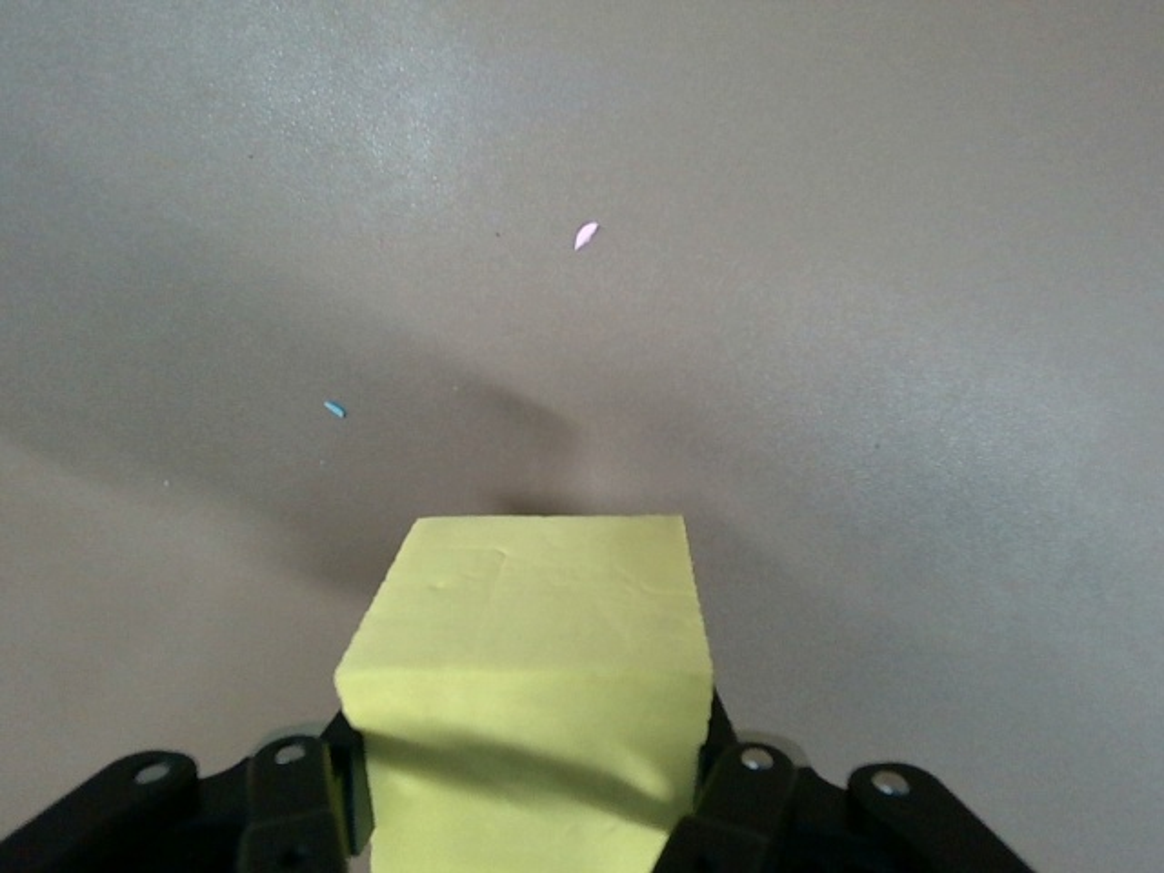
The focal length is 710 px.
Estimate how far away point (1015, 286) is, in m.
0.207
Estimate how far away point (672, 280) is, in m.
0.206
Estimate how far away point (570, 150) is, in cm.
19.7
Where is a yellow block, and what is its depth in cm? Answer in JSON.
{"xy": [522, 677], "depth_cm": 11.3}
